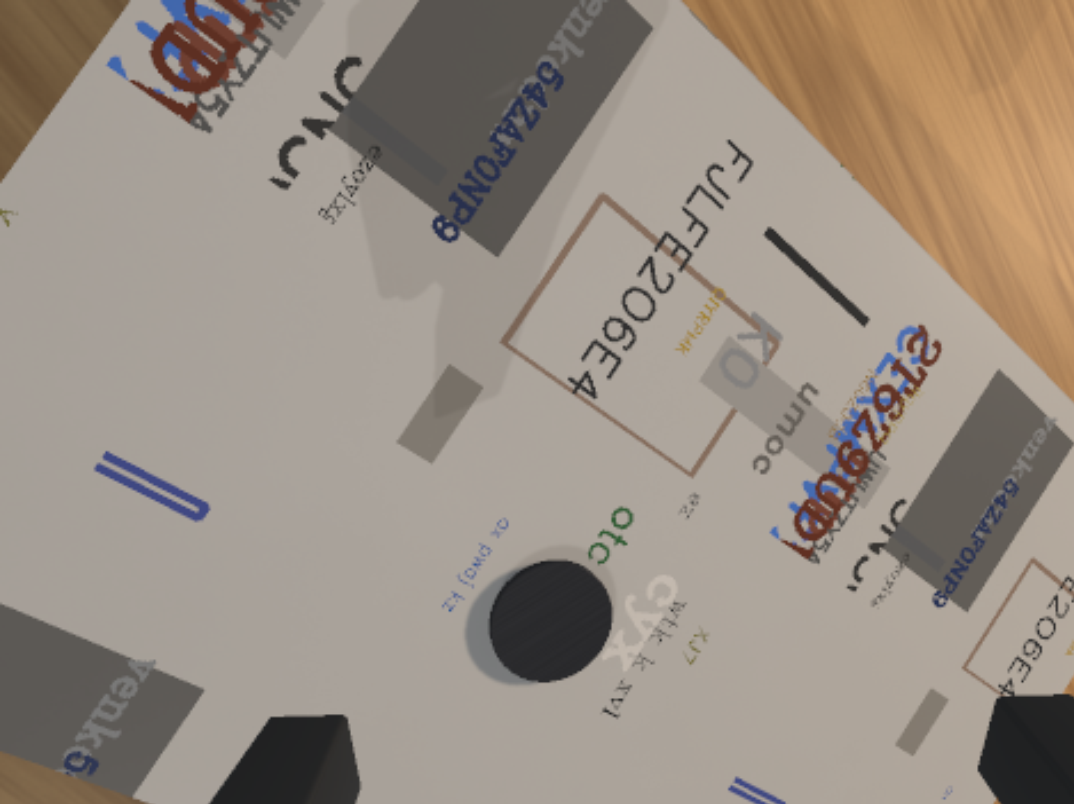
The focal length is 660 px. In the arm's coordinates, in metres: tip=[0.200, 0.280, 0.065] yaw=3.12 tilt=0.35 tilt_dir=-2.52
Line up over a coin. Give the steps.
Coin: at (550, 621)
Where the gripper would land: (573, 604)
Gap right in the image ≈ -0.004 m
Gap up in the image ≈ -0.003 m
Image right, in the arm's axes = (cos(yaw), sin(yaw)) = (cos(3.12), sin(3.12)) = (-1.000, 0.022)
Image up, in the arm's axes = (-sin(yaw), cos(yaw)) = (-0.022, -1.000)
Move = gap right · image right + gap up · image up = -0.004 · (-1.000, 0.022) + (-0.003) · (-0.022, -1.000) = (0.004, 0.003) m
New position = tip + move = (0.200, 0.280) + (0.004, 0.003) = (0.204, 0.283) m
Length of the move = √(0.004² + 0.003²) = 0.005 m
Already lined up (within 0.02 m)? 0.005 < 0.02, so yes
